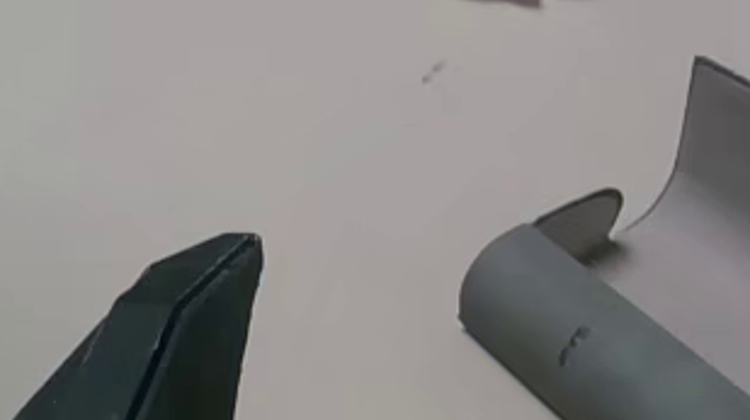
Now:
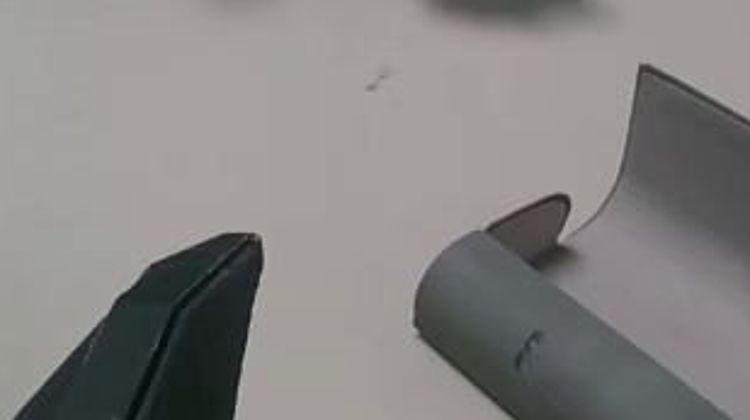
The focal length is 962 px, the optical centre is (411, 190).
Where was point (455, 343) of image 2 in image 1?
[499, 338]
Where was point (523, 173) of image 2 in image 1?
[576, 168]
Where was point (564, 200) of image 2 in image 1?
[615, 195]
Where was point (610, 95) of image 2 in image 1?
[668, 86]
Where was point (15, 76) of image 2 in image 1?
[76, 68]
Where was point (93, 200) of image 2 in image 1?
[147, 189]
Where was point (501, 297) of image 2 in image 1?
[547, 292]
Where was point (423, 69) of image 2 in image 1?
[478, 62]
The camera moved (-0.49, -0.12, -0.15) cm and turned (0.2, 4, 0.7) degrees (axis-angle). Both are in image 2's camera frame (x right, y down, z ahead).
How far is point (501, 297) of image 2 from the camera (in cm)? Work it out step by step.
Same point in image 1: (547, 292)
Lens distortion: small
Without the rotation = (547, 292) rotated by (-0.2, -4, -0.7) degrees = (480, 293)
Disparity in x = 480 - 501 = -21 px
Pixels from centre = 480 - 411 = 69 px
Depth = (focal length * move right - pixels from centre * move ahead) / disparity = (962 * (-0.49) - 69 * (-0.15)) / (-21) = (-471.38 - (-10.35)) / (-21) = -461.03 / (-21) = 22.0 cm
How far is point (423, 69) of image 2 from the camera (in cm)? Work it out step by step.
Same point in image 1: (478, 62)
Lens distortion: small
Without the rotation = (478, 62) rotated by (-0.2, -4, -0.7) degrees = (409, 65)
Disparity in x = 409 - 423 = -14 px
Pixels from centre = 409 - 411 = -2 px
Depth = (focal length * move right - pixels from centre * move ahead) / disparity = (962 * (-0.49) - (-2) * (-0.15)) / (-14) = (-471.38 - 0.3) / (-14) = -471.68 / (-14) = 33.7 cm
